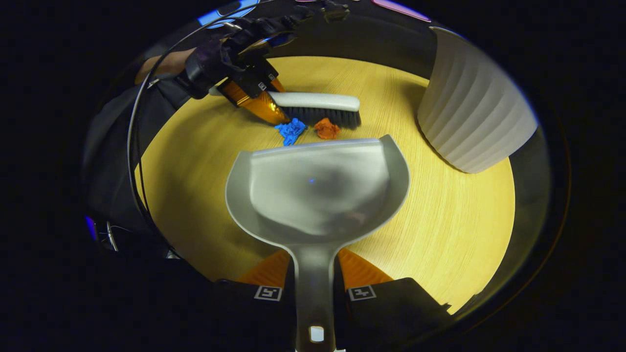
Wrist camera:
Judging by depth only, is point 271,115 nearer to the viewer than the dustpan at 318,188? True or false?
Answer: False
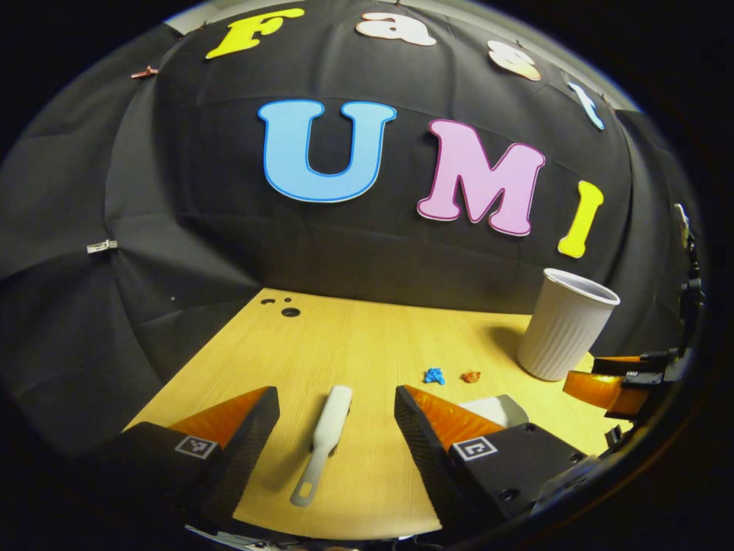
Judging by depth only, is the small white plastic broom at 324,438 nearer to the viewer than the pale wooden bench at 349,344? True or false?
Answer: True
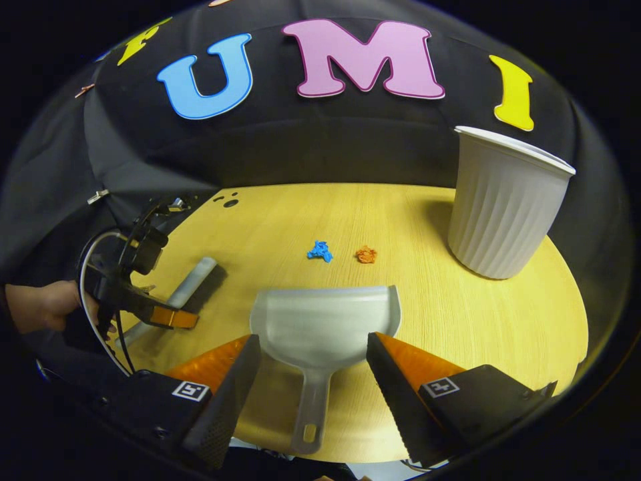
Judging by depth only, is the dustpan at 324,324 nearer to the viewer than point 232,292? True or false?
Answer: True
